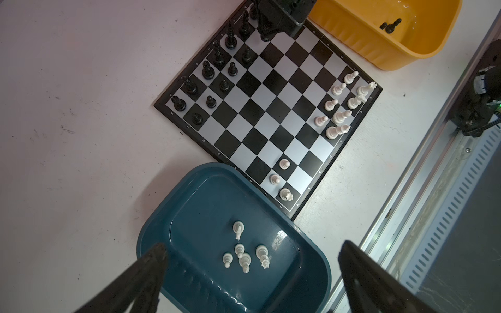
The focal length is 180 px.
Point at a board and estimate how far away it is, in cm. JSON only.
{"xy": [258, 128], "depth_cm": 29.0}
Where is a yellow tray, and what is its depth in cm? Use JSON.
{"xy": [352, 20], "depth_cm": 27.9}
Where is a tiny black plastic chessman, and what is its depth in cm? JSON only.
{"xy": [207, 71], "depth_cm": 27.2}
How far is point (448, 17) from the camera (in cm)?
29.2
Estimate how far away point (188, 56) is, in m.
0.303
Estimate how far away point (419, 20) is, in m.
0.342
